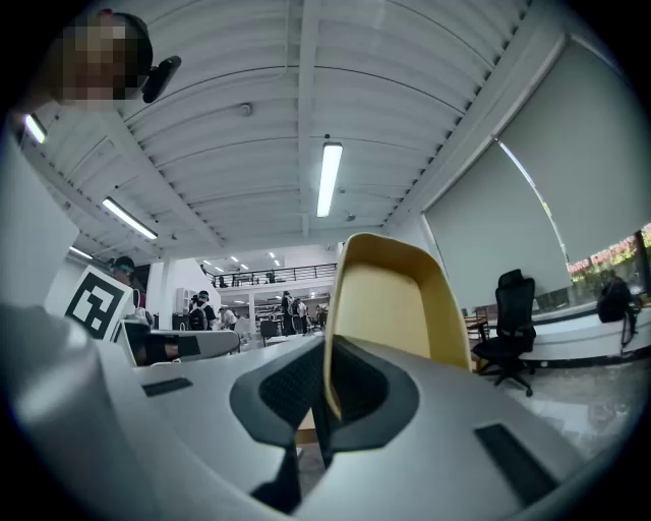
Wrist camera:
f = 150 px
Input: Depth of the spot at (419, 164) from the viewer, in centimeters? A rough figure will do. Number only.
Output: 189
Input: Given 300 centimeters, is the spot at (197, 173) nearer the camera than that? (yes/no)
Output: yes
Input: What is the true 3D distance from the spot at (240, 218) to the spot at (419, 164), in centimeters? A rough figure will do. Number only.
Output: 304
